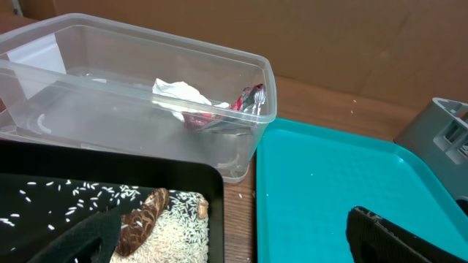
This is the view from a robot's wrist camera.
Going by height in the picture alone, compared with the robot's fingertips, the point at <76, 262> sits lower.
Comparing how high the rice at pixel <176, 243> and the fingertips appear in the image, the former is lower.
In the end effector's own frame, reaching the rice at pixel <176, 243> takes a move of 5.5 centimetres left, 12.3 centimetres down and 8.5 centimetres forward.
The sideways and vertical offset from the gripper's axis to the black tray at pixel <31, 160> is 20.6 centimetres left and 5.9 centimetres down.
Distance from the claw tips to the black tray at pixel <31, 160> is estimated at 25.1 centimetres.
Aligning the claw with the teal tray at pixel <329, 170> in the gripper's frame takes 14.5 centimetres right and 14.0 centimetres down.
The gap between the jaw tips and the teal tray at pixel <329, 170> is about 30.6 centimetres.
